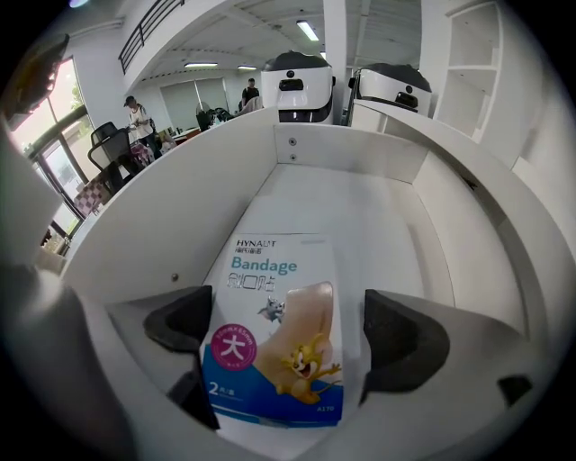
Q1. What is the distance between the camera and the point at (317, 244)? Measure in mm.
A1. 116mm

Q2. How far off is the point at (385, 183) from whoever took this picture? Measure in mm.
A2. 211mm

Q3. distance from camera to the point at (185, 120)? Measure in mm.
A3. 3195mm

